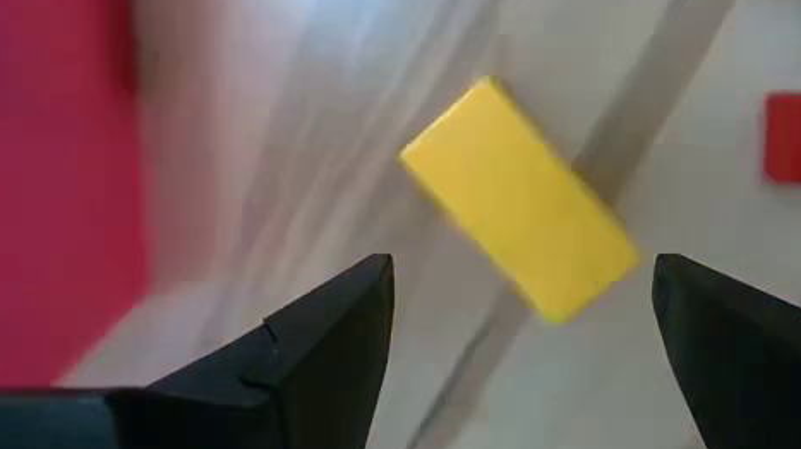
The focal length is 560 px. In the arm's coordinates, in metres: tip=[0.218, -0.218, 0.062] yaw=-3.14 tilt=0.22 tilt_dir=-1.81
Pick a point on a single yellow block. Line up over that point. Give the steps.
Single yellow block: pixel (517, 201)
Where the gripper would land: (502, 247)
Gap right in the picture ≈ 0.003 m
Gap up in the picture ≈ 0.012 m
Picture right, in the arm's axes = (cos(yaw), sin(yaw)) = (cos(-3.14), sin(-3.14)) = (-1.000, -0.002)
Picture up, in the arm's axes = (-sin(yaw), cos(yaw)) = (0.002, -1.000)
Move = gap right × picture right + gap up × picture up = 0.003 × (-1.000, -0.002) + 0.012 × (0.002, -1.000) = (-0.003, -0.012) m
Goal = tip + move = (0.218, -0.218) + (-0.003, -0.012) = (0.215, -0.230) m
Distance to move = √((-0.003)² + (-0.012)²) = 0.012 m
Lined up before moving (within 0.02 m)? 0.012 < 0.02, so yes
